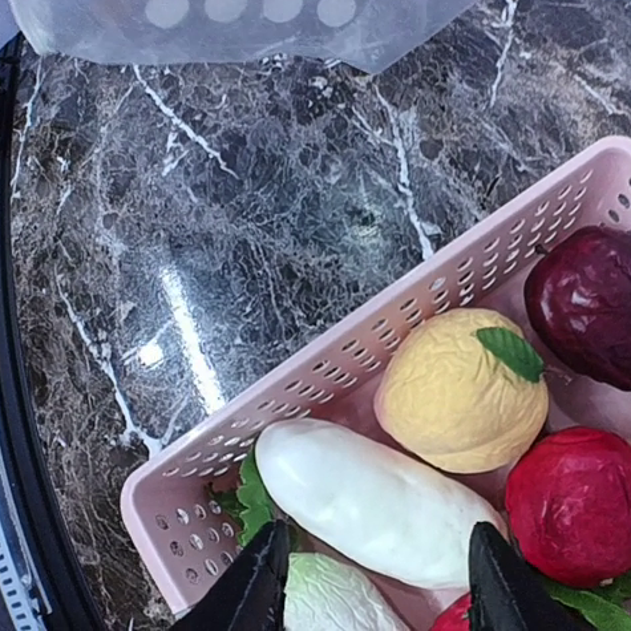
To set a cup at the far right of the pair in the image, next to which object should it go, the white radish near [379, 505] or the green leaf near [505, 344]? the green leaf
If the wrist turned the camera toward the green leaf, would it be turning right or left? right
